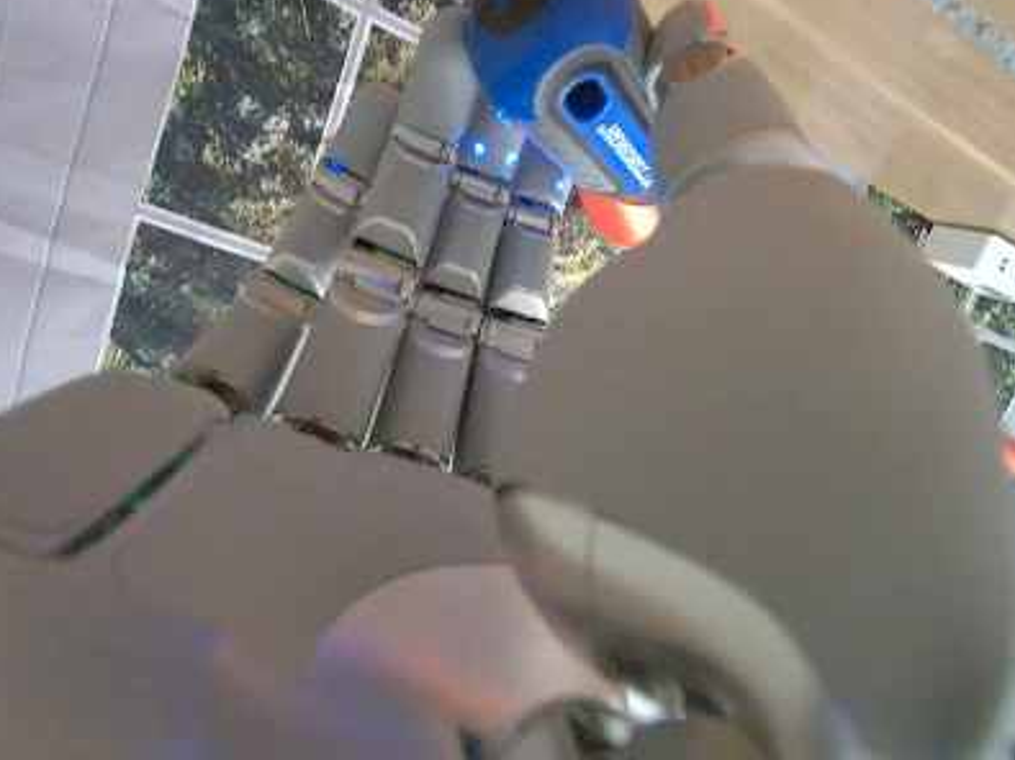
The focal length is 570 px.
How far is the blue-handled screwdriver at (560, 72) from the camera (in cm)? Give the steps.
Real size ≈ 2.9 cm
Edges: (486, 93), (645, 50)
Size in pixels = √((645 - 486)² + (93 - 50)²) = 165 px
Depth = focal length × real size / size in pixels = 570 × 2.9 / 165 = 10.0 cm
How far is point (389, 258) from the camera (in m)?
0.11
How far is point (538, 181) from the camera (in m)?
0.13
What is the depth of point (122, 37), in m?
0.42
